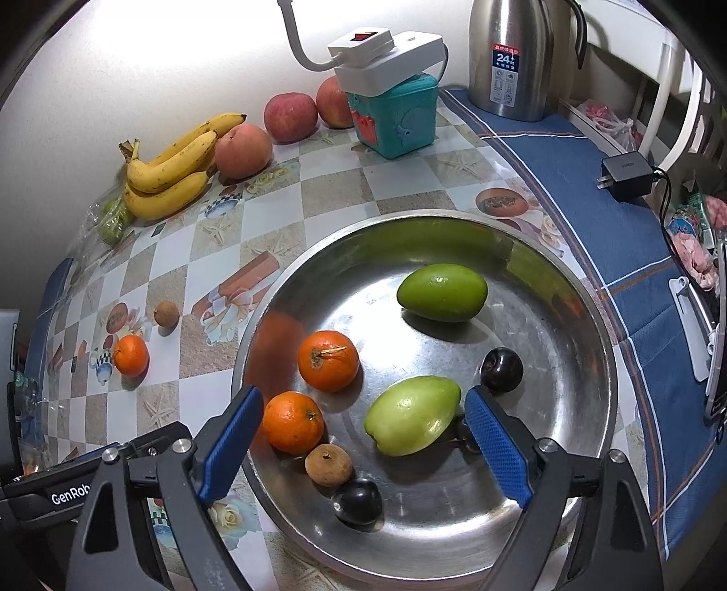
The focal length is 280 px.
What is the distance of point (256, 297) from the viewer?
0.215 metres

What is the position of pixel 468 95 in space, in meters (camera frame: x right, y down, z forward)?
(0.168, -0.343, 0.316)

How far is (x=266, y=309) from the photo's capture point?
17.1 cm

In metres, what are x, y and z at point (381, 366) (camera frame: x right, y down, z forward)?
(0.012, 0.034, 0.176)

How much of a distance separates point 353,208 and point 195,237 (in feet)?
0.595

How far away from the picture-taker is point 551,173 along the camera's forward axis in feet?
0.743

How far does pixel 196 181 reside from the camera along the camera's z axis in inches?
11.02

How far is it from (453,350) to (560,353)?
7.6 centimetres

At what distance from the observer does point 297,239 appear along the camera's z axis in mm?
231

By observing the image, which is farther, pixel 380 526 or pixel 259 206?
pixel 259 206

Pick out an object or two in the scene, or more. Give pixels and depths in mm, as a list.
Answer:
- steel bowl [590, 318]: 131 mm

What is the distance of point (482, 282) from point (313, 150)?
0.865 ft

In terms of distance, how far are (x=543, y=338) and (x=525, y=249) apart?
62 mm

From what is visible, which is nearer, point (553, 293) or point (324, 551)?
point (324, 551)

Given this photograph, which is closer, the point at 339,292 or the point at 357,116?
the point at 339,292

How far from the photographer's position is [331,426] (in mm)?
165

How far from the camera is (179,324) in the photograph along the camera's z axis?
0.219 m

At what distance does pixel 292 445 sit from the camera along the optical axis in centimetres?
13.6
